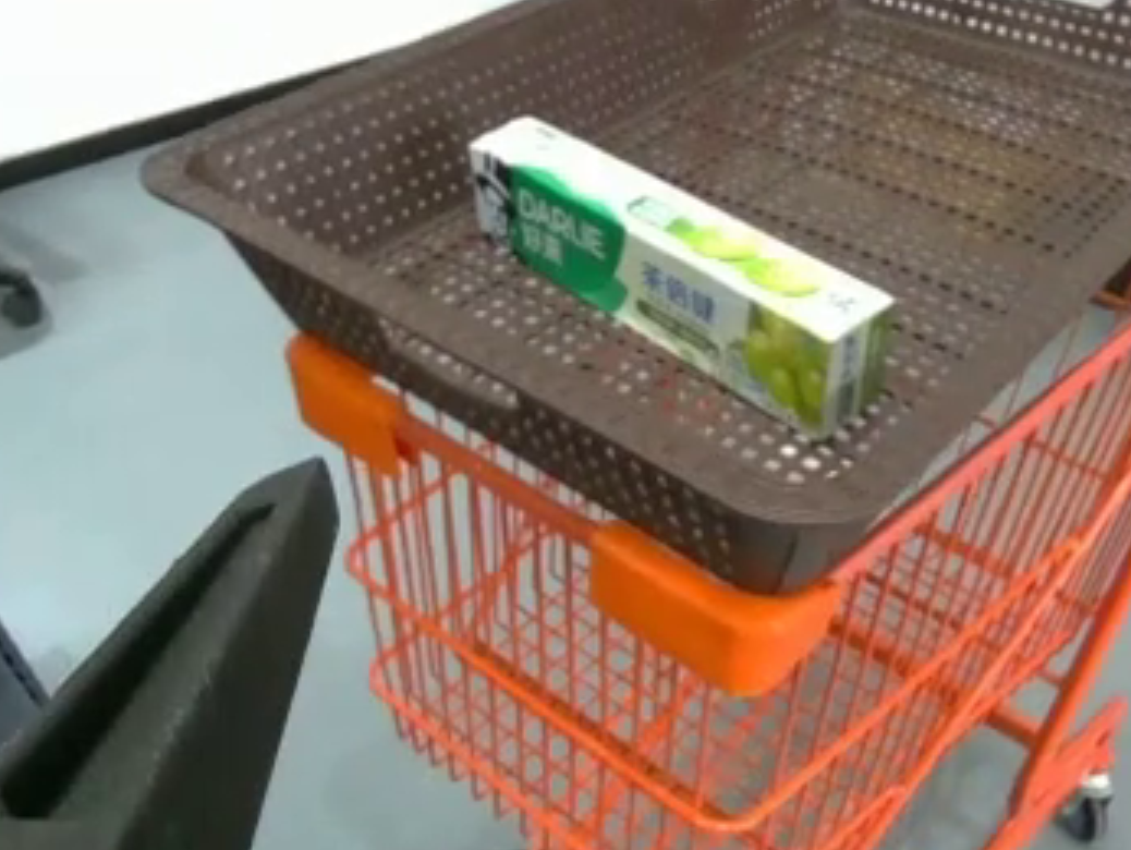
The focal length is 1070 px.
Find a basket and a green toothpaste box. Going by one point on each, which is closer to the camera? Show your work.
Basket: at (874, 80), depth ~ 65.9 cm
Green toothpaste box: at (743, 305), depth ~ 42.1 cm
Comparison: 42.1 < 65.9
Closer: green toothpaste box
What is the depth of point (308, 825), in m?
1.26
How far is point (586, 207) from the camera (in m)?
0.46
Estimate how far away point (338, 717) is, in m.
1.37
